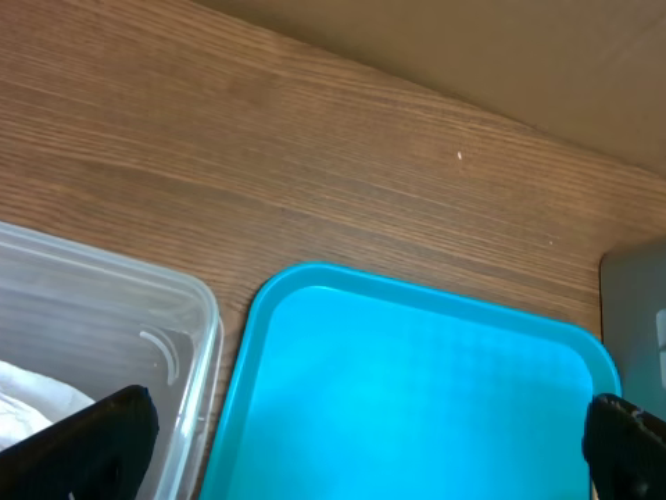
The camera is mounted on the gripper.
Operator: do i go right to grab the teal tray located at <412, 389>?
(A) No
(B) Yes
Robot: (B)
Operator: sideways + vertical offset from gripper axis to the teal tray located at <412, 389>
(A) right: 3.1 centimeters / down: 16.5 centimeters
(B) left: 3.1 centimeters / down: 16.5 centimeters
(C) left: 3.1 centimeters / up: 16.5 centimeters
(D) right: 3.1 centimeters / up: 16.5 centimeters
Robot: (A)
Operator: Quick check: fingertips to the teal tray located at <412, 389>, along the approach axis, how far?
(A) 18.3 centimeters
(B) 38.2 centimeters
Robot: (A)
